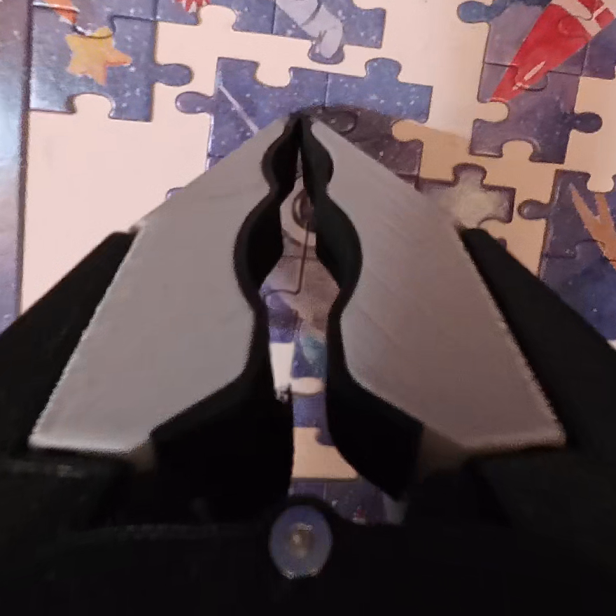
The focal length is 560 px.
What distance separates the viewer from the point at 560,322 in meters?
0.08

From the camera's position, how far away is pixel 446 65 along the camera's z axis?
15.2cm

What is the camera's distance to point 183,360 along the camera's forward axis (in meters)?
0.08

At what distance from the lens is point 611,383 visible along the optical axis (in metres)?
0.07

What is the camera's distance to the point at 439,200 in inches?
6.58

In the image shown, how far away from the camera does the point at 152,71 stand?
0.14 meters

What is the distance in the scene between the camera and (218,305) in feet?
0.27

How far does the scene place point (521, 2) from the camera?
0.478ft
